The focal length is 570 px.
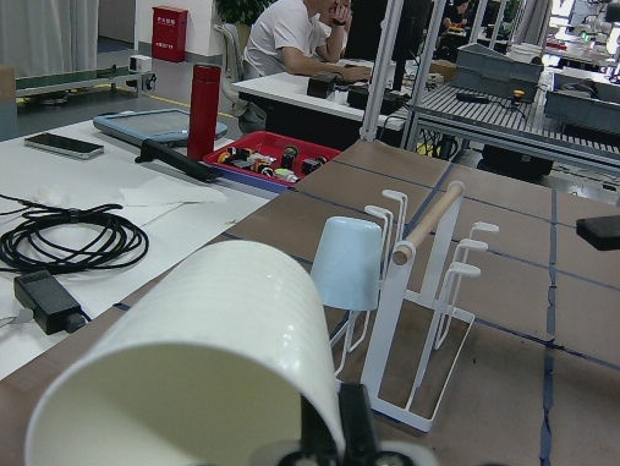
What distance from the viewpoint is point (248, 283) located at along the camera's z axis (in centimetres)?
15.8

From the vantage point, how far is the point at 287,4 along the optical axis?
8.644ft

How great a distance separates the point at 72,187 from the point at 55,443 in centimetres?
103.7

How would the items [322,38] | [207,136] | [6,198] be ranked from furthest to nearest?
1. [322,38]
2. [207,136]
3. [6,198]

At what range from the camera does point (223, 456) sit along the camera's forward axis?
0.175 meters

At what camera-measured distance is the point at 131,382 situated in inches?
6.75

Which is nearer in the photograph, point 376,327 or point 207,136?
point 376,327

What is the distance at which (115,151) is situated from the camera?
1310 mm

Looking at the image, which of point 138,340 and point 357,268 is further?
point 357,268

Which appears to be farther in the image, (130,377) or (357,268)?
(357,268)

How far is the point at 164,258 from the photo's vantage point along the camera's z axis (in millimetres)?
915

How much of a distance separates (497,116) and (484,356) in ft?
4.891

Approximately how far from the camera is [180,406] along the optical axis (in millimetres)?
181

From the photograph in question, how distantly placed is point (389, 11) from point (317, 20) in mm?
1594

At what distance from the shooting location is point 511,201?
3.974ft

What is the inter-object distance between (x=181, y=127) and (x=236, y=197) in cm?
36.1

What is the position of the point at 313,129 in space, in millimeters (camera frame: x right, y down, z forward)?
(14, -392, 2124)

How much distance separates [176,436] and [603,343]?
72.2 cm

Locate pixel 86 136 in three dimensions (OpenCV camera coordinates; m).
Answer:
(-0.543, -0.235, 1.358)

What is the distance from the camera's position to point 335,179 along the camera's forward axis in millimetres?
1160

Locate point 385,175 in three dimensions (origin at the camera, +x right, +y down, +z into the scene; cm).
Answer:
(16.5, -12.6, 123.7)

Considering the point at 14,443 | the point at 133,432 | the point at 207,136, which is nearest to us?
the point at 133,432

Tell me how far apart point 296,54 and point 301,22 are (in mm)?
201
